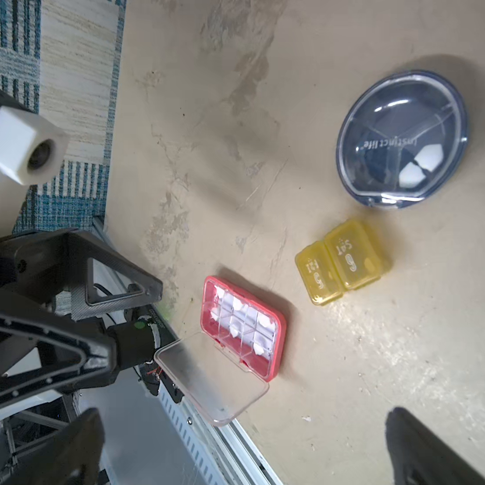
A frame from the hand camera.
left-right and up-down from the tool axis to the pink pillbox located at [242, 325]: 0.005 m left, 0.103 m down
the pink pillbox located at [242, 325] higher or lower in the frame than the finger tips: higher
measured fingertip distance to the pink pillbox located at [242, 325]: 0.207 m
